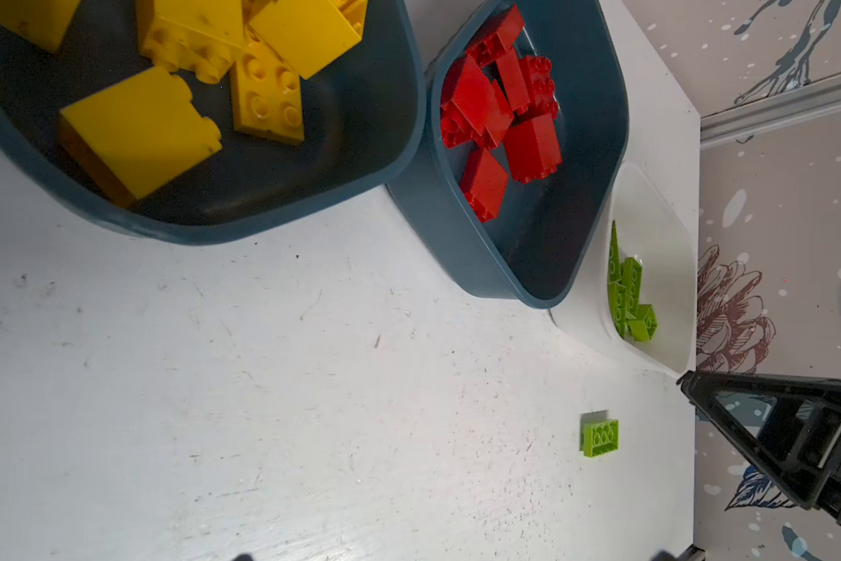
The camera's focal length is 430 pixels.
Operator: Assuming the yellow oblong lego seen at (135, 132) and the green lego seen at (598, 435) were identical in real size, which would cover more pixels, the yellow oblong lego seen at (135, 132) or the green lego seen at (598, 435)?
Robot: the yellow oblong lego
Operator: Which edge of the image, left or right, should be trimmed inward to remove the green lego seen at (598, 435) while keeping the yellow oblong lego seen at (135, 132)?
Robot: right
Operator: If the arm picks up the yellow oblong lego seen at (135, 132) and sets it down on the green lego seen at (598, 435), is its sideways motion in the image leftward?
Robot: no
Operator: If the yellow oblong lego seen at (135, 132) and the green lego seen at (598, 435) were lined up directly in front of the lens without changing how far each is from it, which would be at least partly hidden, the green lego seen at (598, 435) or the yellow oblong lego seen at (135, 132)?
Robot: the green lego
